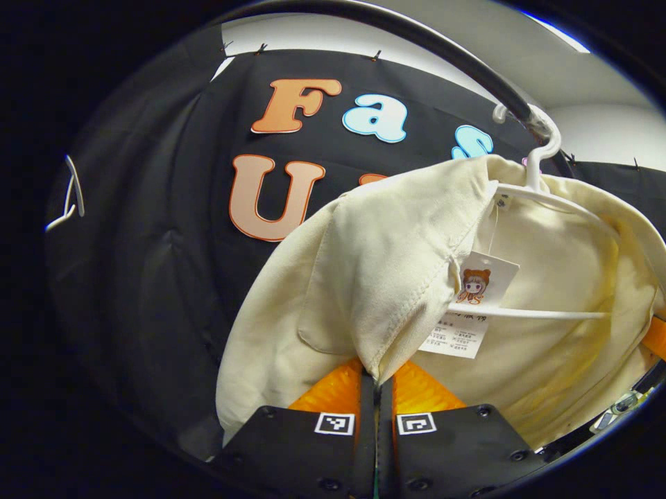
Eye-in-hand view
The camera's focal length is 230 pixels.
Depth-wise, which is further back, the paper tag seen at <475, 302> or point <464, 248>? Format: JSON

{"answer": "paper tag seen at <475, 302>"}

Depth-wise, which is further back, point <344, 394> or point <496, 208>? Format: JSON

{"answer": "point <496, 208>"}

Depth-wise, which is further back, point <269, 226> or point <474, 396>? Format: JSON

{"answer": "point <269, 226>"}

